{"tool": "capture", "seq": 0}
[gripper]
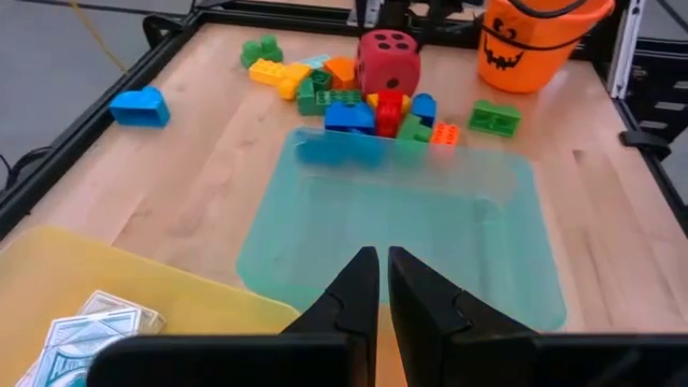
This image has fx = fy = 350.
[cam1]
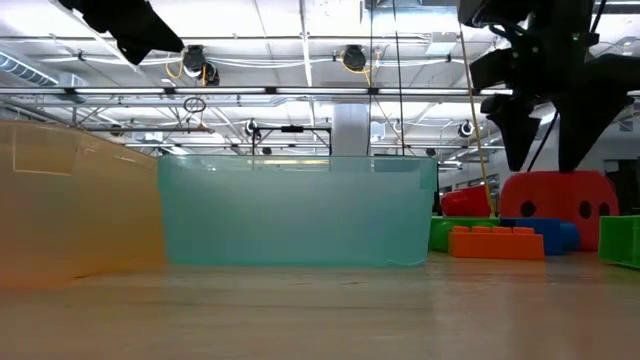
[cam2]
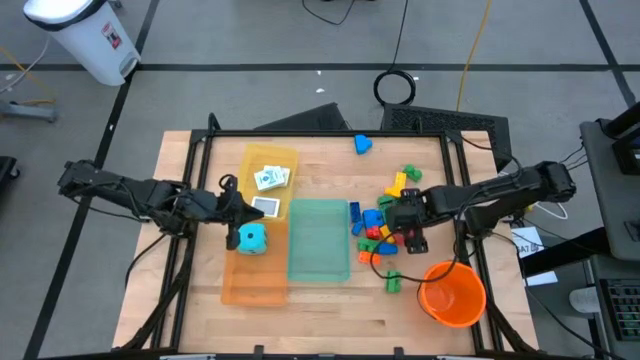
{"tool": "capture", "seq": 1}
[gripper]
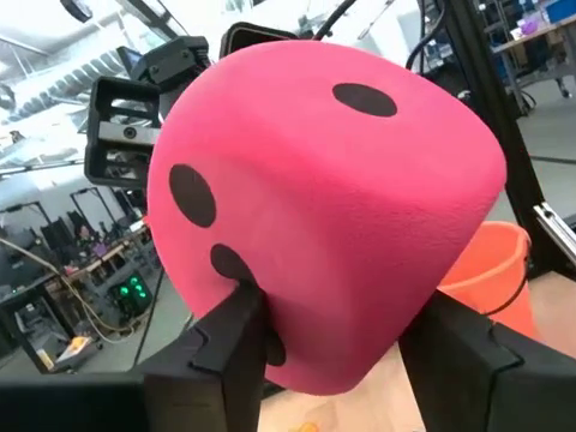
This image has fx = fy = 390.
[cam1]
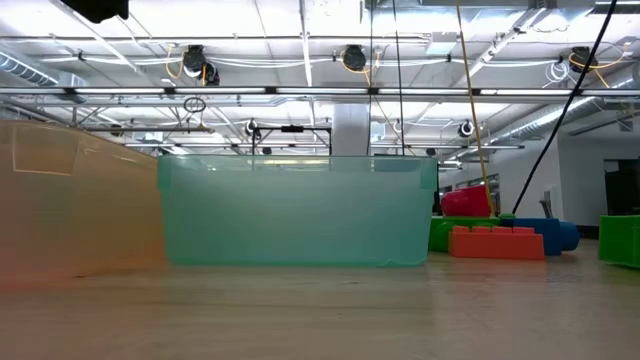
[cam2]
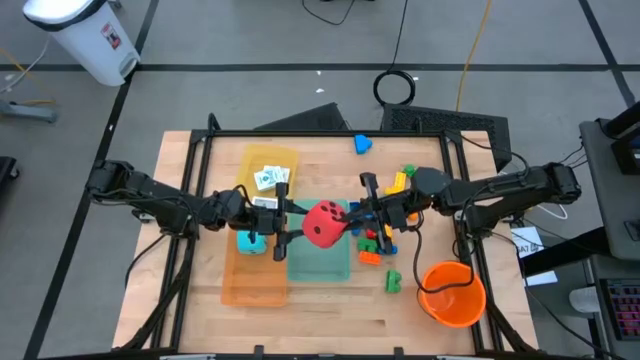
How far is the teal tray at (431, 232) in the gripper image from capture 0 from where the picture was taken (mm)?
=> Around 374 millimetres
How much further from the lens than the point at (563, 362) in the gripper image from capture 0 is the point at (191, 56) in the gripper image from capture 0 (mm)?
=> Around 555 millimetres
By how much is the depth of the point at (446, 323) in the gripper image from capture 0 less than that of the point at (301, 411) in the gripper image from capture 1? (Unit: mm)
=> 499 millimetres
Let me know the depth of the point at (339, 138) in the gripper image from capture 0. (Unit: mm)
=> Around 393 millimetres
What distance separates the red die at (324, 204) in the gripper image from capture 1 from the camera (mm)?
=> Around 79 millimetres
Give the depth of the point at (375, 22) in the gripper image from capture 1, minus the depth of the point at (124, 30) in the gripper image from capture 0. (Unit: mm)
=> 2028 millimetres
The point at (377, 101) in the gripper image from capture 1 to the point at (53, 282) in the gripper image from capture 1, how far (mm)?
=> Around 4665 millimetres
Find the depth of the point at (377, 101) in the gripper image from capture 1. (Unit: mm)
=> Around 96 millimetres
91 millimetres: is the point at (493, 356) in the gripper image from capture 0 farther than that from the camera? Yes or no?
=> No
